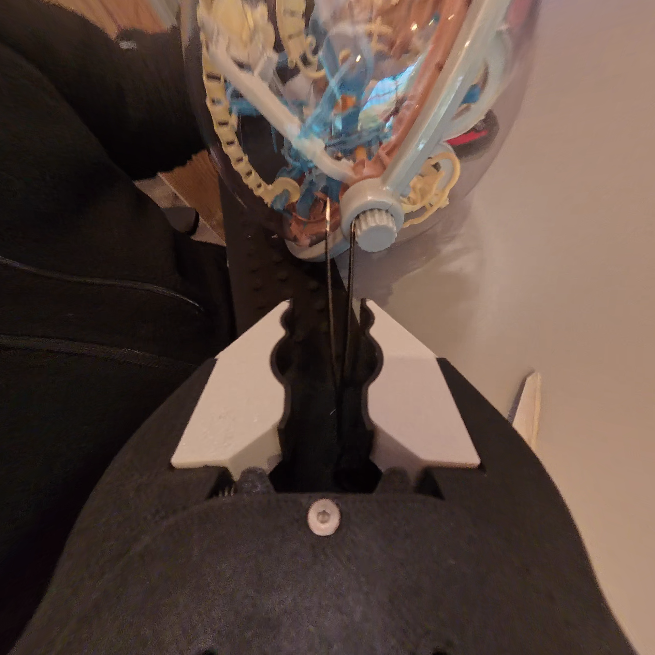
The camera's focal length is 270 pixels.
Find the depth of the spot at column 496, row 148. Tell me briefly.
The spot at column 496, row 148 has a depth from the camera of 24.9 centimetres.
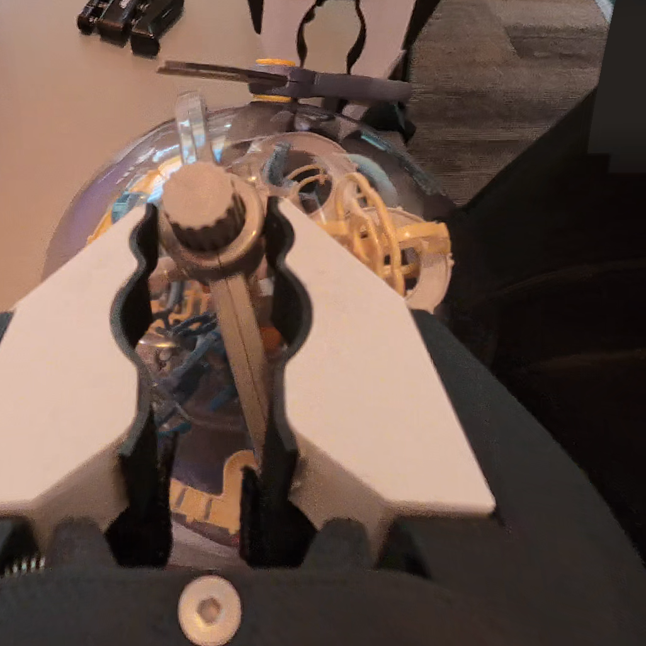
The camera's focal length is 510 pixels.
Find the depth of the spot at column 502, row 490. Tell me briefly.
The spot at column 502, row 490 has a depth from the camera of 7.4 centimetres.
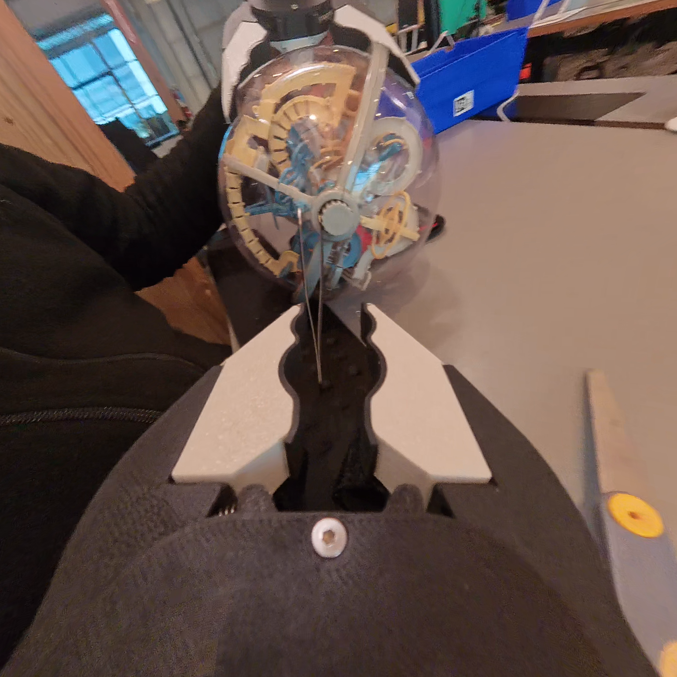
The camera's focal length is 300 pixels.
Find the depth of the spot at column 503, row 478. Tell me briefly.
The spot at column 503, row 478 has a depth from the camera of 6.4 centimetres.
